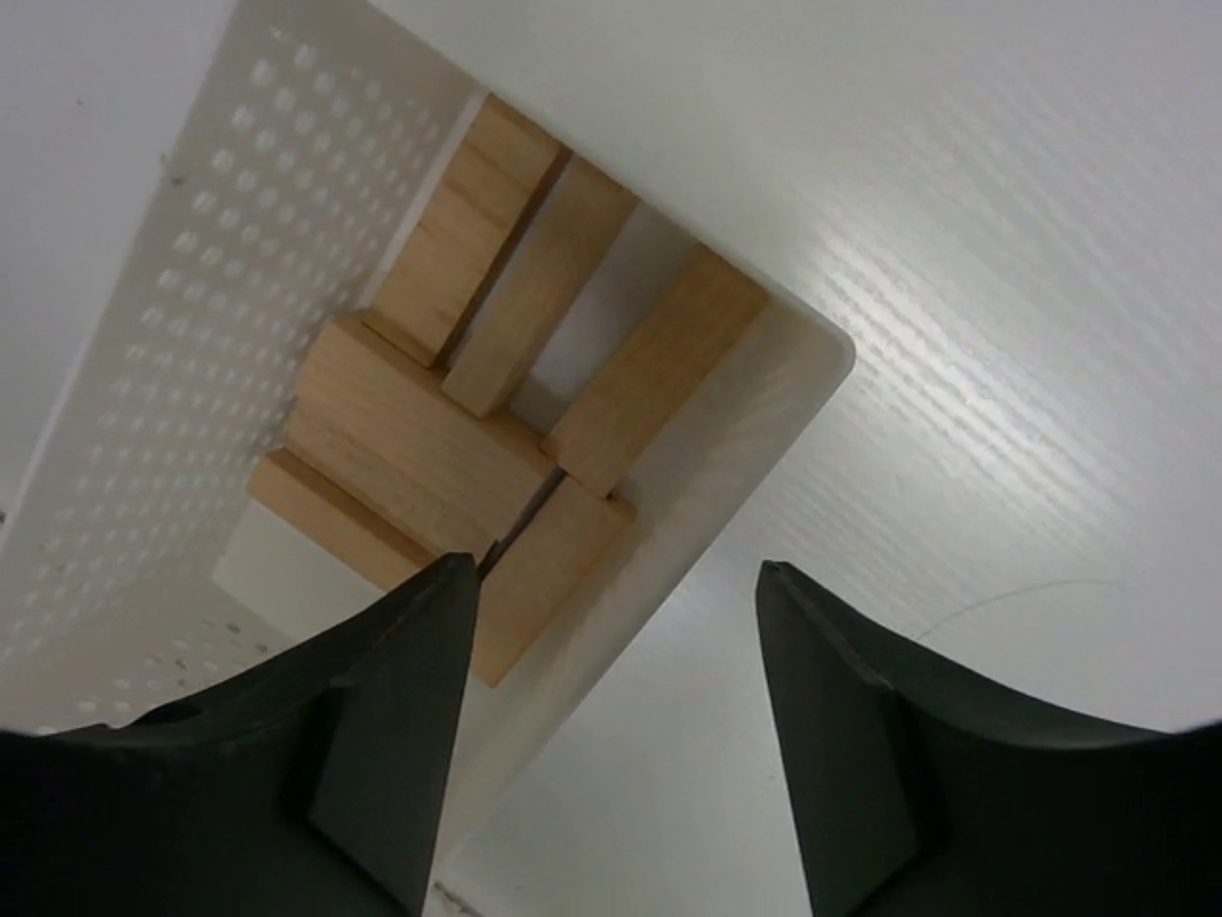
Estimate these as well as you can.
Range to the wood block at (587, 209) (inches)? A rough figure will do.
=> It's 8 in away.
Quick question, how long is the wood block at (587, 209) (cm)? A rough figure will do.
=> I'd say 7 cm.
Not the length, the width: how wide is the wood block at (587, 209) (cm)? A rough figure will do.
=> Best guess: 2 cm.
